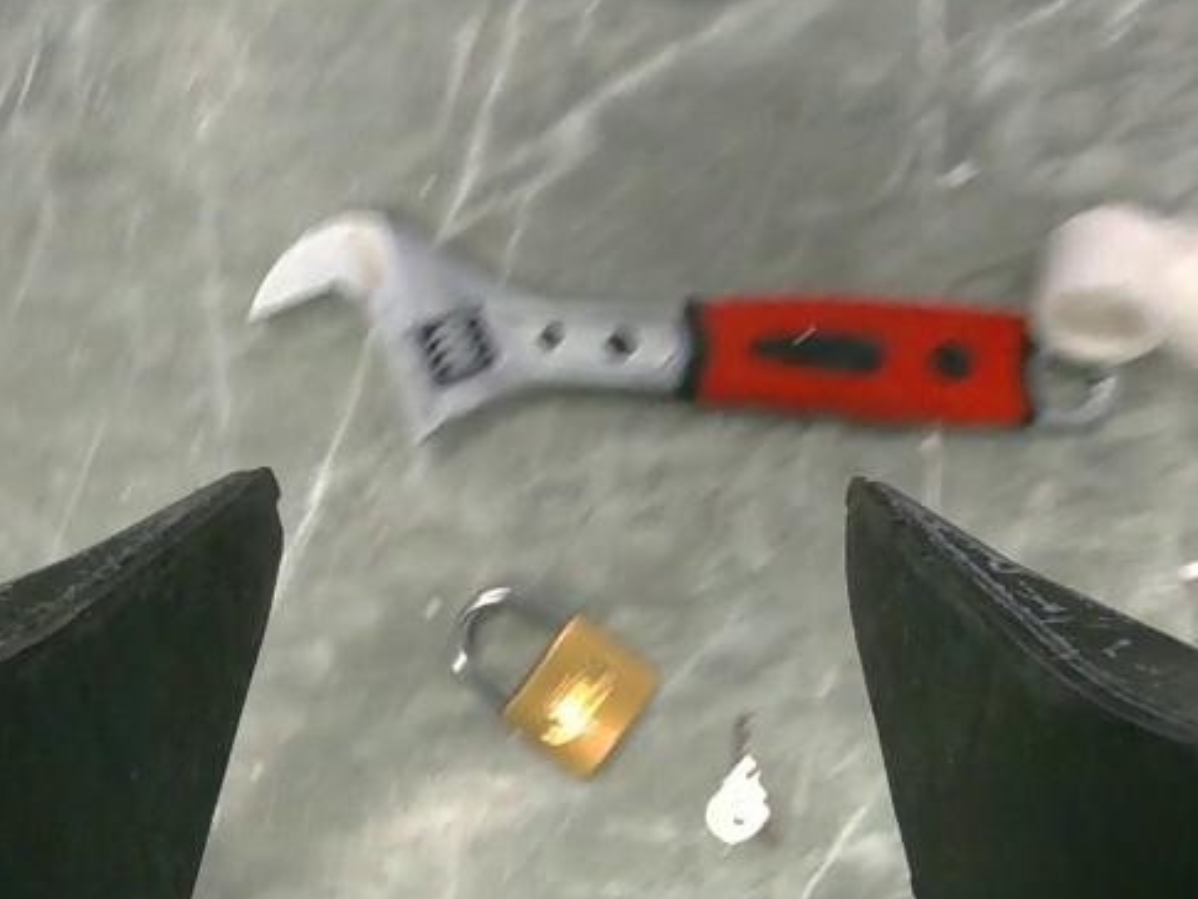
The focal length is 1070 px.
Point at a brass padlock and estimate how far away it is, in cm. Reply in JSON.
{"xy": [571, 707], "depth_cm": 30.3}
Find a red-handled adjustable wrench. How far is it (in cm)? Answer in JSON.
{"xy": [870, 361], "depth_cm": 31.1}
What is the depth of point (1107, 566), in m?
0.327
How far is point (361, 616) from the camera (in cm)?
31.2
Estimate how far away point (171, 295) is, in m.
0.315
